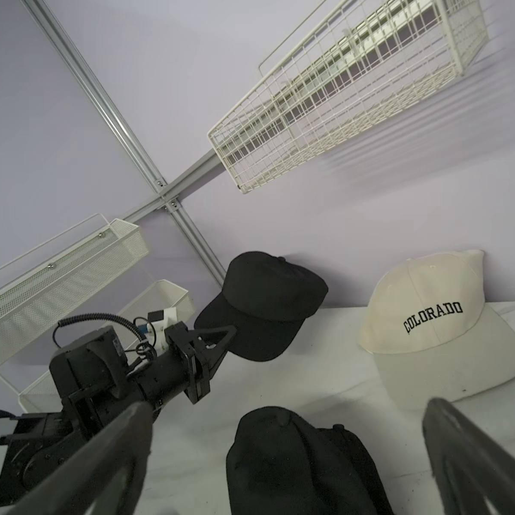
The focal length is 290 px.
Measured at the fingertips, my distance to the black cap located at [271, 294] is 40.4 centimeters.
